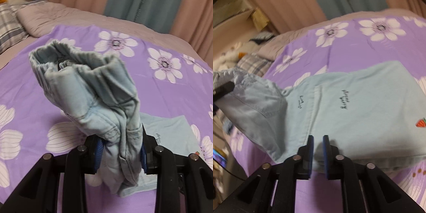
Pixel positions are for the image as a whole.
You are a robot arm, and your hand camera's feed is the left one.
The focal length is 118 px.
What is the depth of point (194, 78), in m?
0.600
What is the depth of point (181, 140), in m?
0.276
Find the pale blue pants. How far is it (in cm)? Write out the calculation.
Position in the image: (91, 93)
Opposite edges: (75, 124), (135, 86)
Apparent size = √((135 - 75)² + (124 - 86)²) = 71 px
Actual size ≈ 5.5 cm
Depth = focal length · actual size / apparent size = 118 · 5.5 / 71 = 9.1 cm
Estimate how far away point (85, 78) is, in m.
0.078
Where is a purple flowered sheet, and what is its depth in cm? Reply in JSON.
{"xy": [189, 93], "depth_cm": 49.7}
